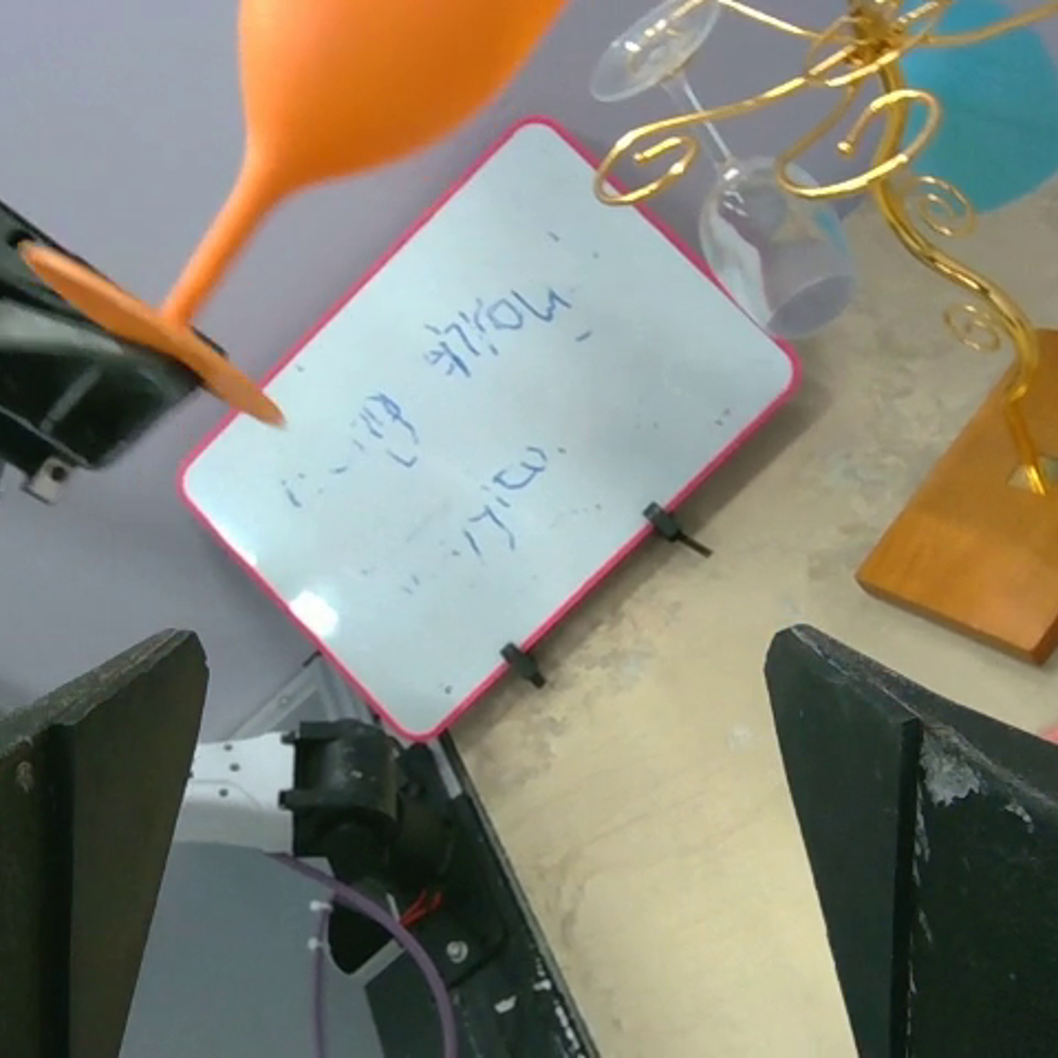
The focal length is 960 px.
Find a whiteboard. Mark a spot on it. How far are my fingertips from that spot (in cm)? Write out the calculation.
Where the fingertips would meet: pixel (483, 642), depth ≈ 15.0 cm
Whiteboard: pixel (525, 386), depth ≈ 73.5 cm
Ahead = object depth - fingertip depth = 73.5 - 15.0 = 58.5 cm
Right of the fingertips ≈ 2.6 cm
Down from the fingertips ≈ -13.6 cm
Distance = √(ahead² + right² + down²) = √(58.5² + 2.6² + (-13.6)²) = 60.1 cm
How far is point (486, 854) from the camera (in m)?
0.67
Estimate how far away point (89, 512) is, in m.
0.80
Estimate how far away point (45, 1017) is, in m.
0.10
